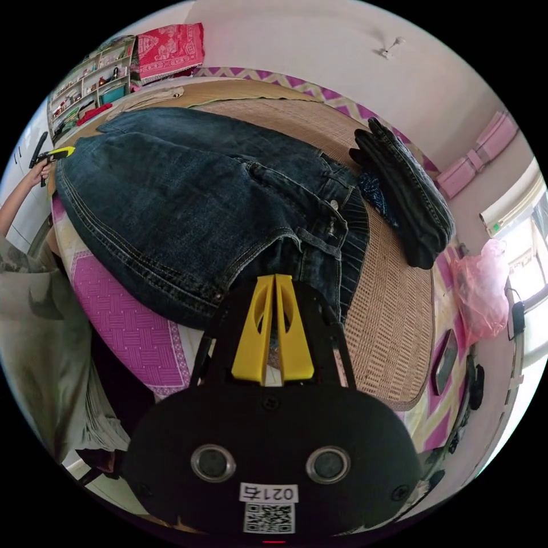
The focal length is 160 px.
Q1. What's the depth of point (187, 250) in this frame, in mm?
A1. 230 millimeters.

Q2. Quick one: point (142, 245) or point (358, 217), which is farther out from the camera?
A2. Point (358, 217).

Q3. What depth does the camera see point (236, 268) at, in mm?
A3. 231 millimeters.

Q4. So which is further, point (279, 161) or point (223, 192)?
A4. Point (279, 161).

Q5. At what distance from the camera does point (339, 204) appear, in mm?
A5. 358 millimeters.

